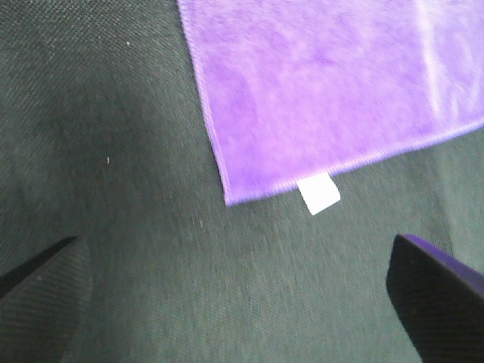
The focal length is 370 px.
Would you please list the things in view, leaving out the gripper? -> purple cloth, white tag, dark grey surface
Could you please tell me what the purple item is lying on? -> It is lying on a dark grey, fabric-like surface.
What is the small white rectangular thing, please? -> It is a tag sticking out from the edge of the purple cloth.
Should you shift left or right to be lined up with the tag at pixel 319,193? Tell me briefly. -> Right!
